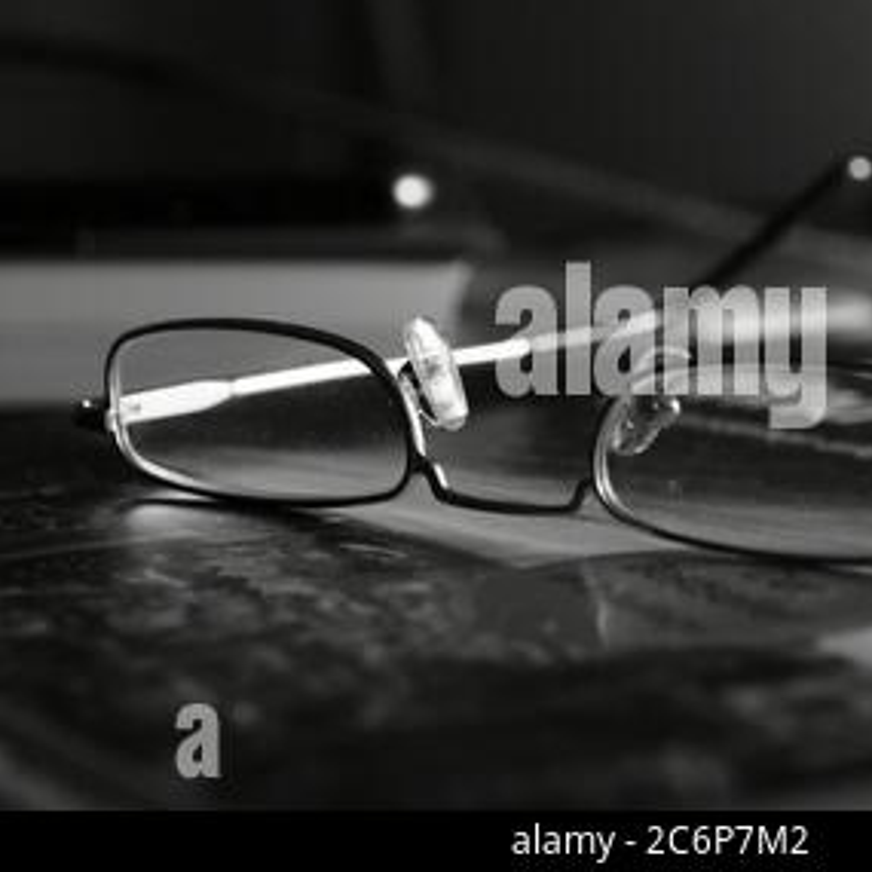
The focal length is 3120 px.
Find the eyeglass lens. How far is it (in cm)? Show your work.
Pixel: (258, 417)
Edges: (111, 387), (405, 445)
Apparent span = √((405 − 111)² + (445 − 387)²) = 300 px
True span ≈ 4.3 cm
Depth = focal length × true span / apparent span = 3120 × 4.3 / 300 = 44.7 cm
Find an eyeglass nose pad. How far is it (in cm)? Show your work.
Pixel: (436, 374)
Edges: (414, 319), (457, 429)
Apparent span = √((457 − 414)² + (429 − 319)²) = 118 px
True span ≈ 1.7 cm
Depth = focal length × true span / apparent span = 3120 × 1.7 / 118 = 44.9 cm
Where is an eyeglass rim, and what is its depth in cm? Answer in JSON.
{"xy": [595, 460], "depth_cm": 40.8}
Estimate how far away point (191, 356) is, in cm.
45.9
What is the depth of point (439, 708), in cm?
32.3
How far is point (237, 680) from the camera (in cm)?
33.3
